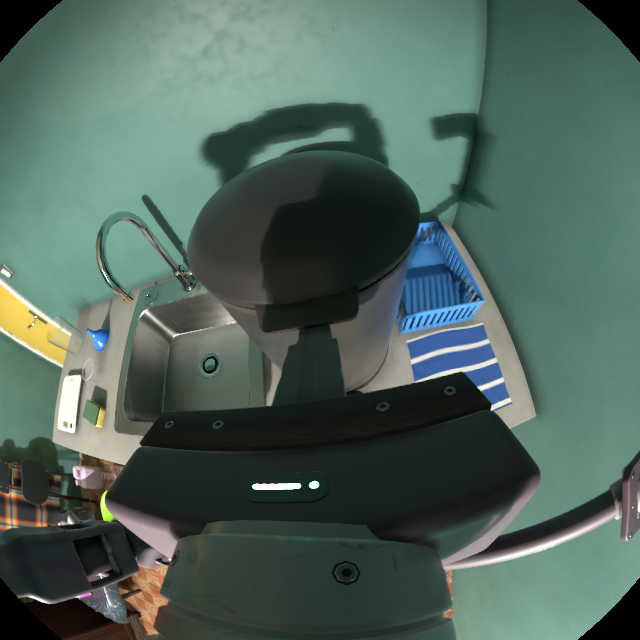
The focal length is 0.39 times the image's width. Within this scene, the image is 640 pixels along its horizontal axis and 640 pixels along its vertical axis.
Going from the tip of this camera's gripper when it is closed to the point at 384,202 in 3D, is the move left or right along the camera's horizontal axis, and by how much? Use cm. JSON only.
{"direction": "right", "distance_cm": 5.6}

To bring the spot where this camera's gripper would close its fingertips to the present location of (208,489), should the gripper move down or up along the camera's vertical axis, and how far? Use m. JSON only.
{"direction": "down", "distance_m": 0.027}

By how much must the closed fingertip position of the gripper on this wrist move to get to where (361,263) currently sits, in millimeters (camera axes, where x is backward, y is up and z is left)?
(13, 53, -32)

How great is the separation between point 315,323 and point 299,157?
0.649 ft

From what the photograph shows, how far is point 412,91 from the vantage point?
13.39 inches

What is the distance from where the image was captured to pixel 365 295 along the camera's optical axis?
198 millimetres

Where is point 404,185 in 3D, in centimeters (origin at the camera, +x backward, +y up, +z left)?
(-21.1, 13.4, -8.4)

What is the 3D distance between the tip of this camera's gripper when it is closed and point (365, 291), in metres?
0.051

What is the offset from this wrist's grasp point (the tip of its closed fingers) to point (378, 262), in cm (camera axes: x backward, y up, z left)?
(1.0, 5.5, -4.5)

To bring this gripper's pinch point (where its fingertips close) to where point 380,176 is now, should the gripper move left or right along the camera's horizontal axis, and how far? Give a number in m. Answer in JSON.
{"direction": "right", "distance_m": 0.061}

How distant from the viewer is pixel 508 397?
41.6 centimetres

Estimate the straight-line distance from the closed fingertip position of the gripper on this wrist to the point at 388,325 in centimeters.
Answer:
14.9

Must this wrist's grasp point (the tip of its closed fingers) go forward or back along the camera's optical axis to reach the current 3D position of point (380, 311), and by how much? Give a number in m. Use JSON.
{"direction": "forward", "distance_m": 0.057}

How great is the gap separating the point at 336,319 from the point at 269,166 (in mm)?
193

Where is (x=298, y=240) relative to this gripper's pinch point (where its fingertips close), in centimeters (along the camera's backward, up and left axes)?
(1.2, 7.0, 1.4)

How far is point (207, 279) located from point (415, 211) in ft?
0.634

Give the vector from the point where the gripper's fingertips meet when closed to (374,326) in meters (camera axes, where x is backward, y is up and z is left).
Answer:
(-0.076, 0.005, -0.061)

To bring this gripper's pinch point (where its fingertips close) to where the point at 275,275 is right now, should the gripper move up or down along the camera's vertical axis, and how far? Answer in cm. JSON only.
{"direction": "up", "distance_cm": 4.4}

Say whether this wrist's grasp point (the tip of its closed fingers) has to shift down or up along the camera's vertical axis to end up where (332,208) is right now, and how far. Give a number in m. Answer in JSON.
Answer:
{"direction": "up", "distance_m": 0.100}

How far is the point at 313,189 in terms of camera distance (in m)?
0.191
